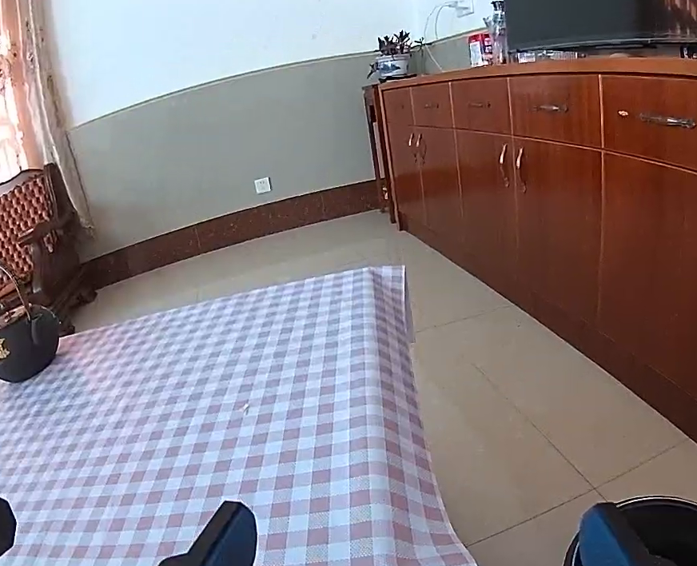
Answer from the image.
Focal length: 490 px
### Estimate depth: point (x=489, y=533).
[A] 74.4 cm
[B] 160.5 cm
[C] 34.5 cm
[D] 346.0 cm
[A] 74.4 cm

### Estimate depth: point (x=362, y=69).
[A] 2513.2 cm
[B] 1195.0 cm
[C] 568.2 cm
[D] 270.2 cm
[D] 270.2 cm

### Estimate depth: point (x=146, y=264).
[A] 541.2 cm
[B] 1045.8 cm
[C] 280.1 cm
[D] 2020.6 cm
[C] 280.1 cm

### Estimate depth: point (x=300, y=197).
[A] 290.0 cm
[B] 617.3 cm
[A] 290.0 cm

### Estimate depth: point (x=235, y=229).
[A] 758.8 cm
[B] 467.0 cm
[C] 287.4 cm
[C] 287.4 cm

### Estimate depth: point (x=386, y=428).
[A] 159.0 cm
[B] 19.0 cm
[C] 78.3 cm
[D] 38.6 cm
[D] 38.6 cm

